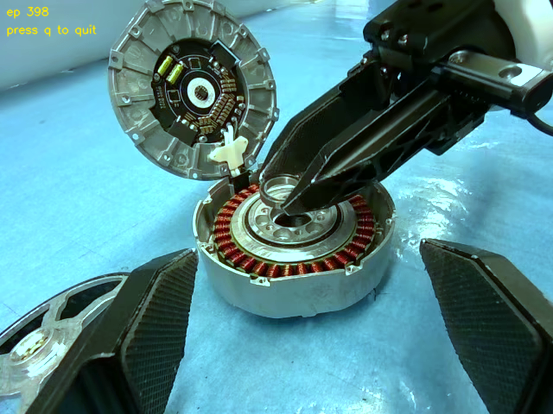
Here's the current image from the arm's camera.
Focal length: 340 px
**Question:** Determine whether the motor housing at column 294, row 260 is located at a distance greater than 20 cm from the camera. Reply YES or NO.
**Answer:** NO.

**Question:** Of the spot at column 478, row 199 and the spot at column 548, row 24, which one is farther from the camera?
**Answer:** The spot at column 478, row 199.

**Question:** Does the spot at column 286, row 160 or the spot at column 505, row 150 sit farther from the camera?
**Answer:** The spot at column 505, row 150.

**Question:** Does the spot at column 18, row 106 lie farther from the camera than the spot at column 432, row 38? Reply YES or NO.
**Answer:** YES.

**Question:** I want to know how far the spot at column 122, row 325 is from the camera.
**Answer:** 7 cm.

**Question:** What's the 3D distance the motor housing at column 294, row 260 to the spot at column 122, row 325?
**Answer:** 9 cm.

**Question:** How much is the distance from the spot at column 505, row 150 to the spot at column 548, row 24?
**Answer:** 16 cm.

